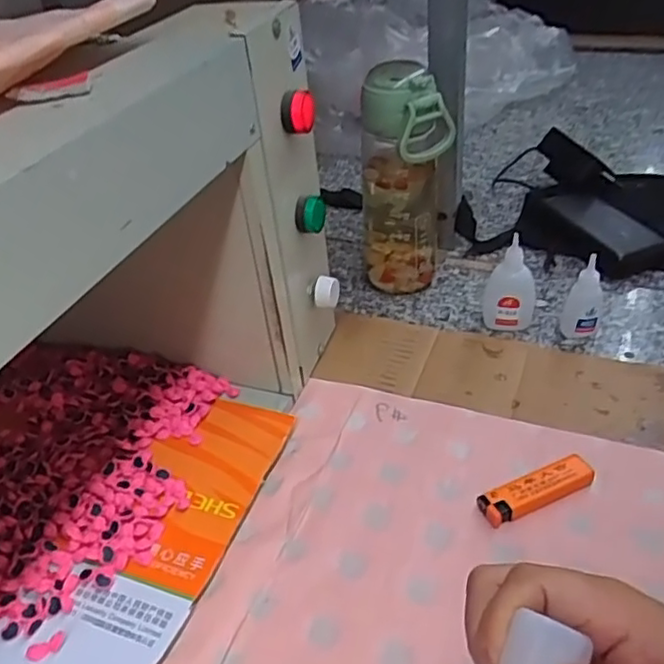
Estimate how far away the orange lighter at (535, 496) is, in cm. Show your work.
Edges: (482, 514), (590, 466)
True span: about 8.1 cm
Apparent span = sqrt((590 - 482)^2 + (514 - 466)^2) = 118 px
Focal length: about 660 px
Depth = focal length * true span / apparent span = 660 * 8.1 / 118 = 45.3 cm
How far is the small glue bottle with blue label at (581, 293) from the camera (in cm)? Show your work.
Edges: (595, 253), (573, 340)
True span: about 7.8 cm
Apparent span = sqrt((595 - 573)^2 + (340 - 253)^2) = 90 px
Depth = focal length * true span / apparent span = 660 * 7.8 / 90 = 57.2 cm
